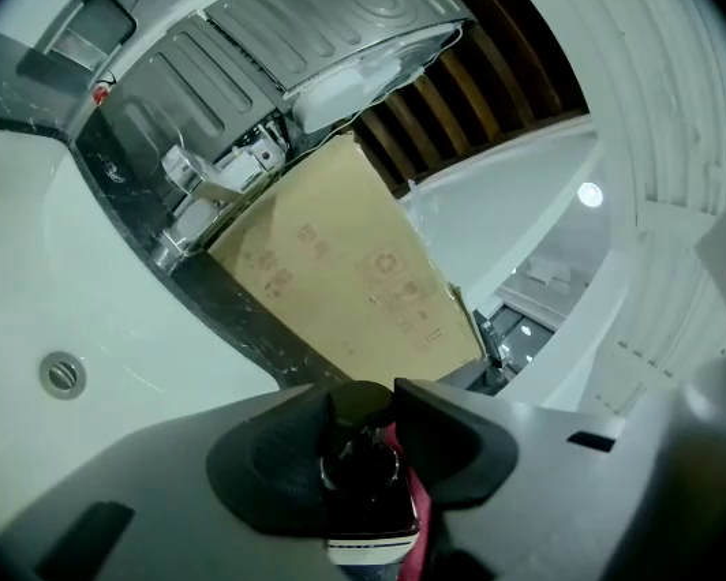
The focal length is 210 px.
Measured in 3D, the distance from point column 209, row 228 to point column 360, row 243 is 204 mm.
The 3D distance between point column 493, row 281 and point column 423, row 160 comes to 1410 mm.
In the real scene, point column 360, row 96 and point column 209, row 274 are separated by 775 mm, point to point.
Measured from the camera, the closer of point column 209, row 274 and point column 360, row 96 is point column 209, row 274.
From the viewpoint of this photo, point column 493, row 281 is 693 mm away.
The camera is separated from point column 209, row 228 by 211 mm.
